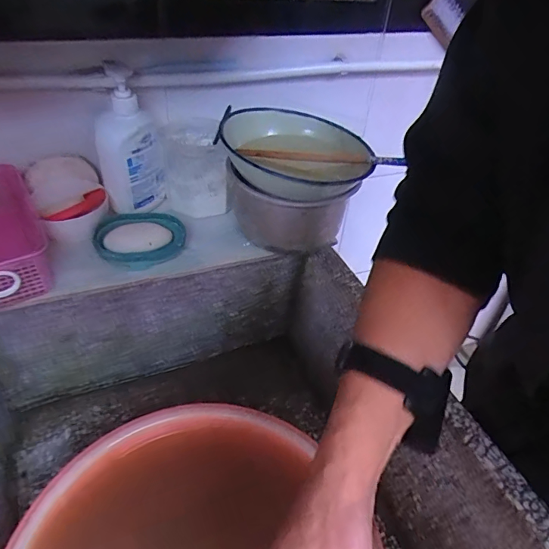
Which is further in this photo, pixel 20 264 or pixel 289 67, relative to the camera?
pixel 289 67

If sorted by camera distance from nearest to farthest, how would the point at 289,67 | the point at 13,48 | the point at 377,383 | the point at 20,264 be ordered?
the point at 377,383
the point at 20,264
the point at 13,48
the point at 289,67

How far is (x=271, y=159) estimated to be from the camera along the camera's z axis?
55.2 centimetres

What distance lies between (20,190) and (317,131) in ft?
1.292

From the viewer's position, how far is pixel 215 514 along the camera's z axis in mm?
543

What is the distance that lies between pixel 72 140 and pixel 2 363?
0.301 metres

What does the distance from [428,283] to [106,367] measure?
1.608ft

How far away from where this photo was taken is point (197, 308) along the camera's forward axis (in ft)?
2.077

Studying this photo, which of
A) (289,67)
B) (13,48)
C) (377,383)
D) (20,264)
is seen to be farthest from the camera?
(289,67)

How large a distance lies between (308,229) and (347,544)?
0.354m

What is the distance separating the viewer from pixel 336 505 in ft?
0.905

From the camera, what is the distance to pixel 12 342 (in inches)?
21.66

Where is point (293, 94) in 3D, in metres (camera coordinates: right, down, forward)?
(0.029, -0.268, 0.655)

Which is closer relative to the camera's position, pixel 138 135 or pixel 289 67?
pixel 138 135

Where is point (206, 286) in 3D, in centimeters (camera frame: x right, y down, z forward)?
(-9.5, 1.6, 61.3)

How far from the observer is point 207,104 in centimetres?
60.5

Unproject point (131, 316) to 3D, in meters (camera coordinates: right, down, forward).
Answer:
(-0.194, 0.057, 0.595)

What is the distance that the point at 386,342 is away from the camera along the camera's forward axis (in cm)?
32.0

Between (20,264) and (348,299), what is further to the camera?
(348,299)

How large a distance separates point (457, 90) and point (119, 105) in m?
0.388

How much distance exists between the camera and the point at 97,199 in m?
0.552

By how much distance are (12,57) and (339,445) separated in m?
0.579

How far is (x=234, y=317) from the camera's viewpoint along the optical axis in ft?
2.205
